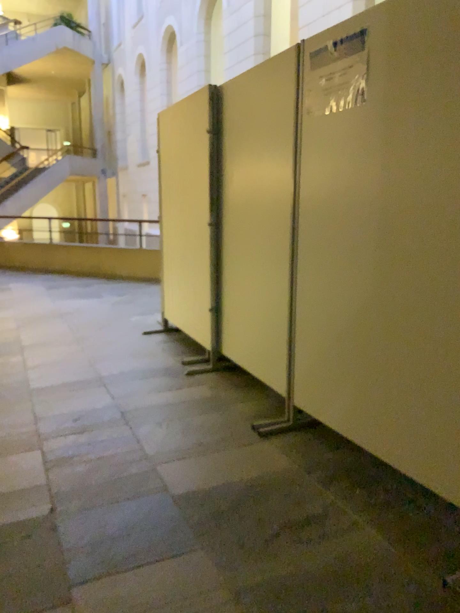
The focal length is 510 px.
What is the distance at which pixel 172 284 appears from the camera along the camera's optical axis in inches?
175

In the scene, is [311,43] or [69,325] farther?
[69,325]

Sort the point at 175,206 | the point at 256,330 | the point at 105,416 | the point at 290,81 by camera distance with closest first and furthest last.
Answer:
the point at 290,81, the point at 105,416, the point at 256,330, the point at 175,206

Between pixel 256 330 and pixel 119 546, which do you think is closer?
pixel 119 546

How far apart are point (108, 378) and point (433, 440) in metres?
2.26

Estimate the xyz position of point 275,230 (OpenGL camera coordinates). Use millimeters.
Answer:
(253, 381, -2803)

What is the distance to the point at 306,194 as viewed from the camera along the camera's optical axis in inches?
97.4

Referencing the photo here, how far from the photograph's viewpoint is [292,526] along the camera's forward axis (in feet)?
6.26

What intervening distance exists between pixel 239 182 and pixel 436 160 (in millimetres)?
1554

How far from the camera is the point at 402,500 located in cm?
209

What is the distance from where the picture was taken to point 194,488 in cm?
216

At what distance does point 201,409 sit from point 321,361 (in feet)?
2.82

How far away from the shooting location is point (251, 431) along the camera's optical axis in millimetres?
2705

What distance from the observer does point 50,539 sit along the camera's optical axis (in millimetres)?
1841

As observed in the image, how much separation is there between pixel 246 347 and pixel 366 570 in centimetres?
171

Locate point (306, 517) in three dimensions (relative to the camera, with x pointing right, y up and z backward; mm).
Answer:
(297, -832, -1969)

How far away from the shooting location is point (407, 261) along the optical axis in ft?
6.30

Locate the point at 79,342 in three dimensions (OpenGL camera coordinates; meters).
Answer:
(-1.27, -0.36, -4.35)

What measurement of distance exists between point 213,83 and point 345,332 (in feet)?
6.79

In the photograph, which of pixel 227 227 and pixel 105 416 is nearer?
pixel 105 416

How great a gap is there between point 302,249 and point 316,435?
3.15 ft

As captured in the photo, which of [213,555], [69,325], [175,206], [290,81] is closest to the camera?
[213,555]

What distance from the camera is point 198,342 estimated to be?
3.94 m
